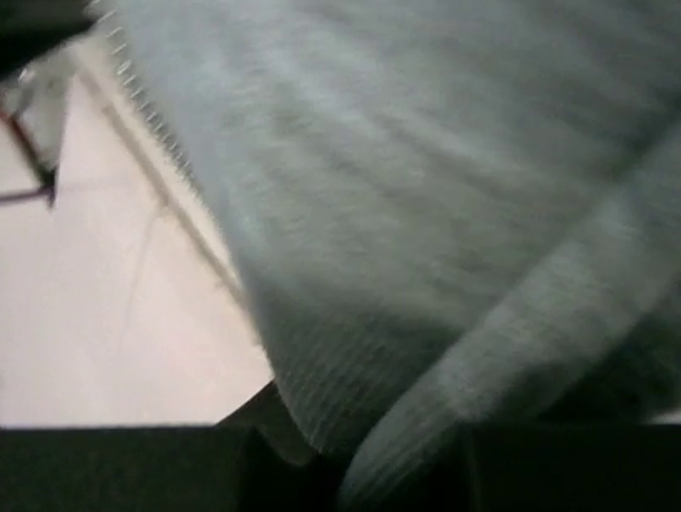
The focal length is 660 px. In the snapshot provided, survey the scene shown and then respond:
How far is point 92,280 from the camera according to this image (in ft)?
1.595

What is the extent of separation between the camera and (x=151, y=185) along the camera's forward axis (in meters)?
0.393

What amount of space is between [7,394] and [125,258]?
0.384 metres

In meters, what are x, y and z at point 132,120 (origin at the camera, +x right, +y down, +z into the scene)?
(-0.124, -0.081, 0.395)

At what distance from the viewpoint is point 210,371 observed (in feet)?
1.269

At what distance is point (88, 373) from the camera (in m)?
0.529

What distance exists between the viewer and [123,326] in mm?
462

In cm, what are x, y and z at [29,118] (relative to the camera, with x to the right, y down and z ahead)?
(-23.5, -10.4, 50.6)

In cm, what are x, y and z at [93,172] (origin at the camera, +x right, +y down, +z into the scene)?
(-16.5, -5.7, 44.8)

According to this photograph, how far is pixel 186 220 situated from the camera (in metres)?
0.372

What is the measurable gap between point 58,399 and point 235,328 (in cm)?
31.9

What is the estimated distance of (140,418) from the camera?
474 mm

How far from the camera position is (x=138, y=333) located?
0.447m

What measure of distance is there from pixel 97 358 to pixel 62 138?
0.164 meters

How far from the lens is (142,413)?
469mm

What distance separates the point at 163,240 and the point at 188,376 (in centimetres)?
8.4
